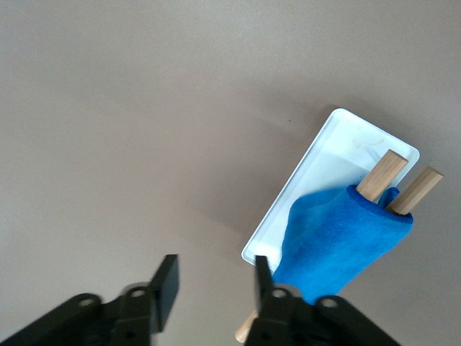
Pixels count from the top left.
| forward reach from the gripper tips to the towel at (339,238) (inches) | 2.3 |
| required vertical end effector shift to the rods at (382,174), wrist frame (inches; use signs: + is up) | 2.4 |
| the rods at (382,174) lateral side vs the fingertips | right |
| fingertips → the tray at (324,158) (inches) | 8.8 |
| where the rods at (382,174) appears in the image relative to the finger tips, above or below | above |
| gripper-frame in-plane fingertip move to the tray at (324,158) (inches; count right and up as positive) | [4.7, 2.7] |
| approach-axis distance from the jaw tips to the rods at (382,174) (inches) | 1.5 |
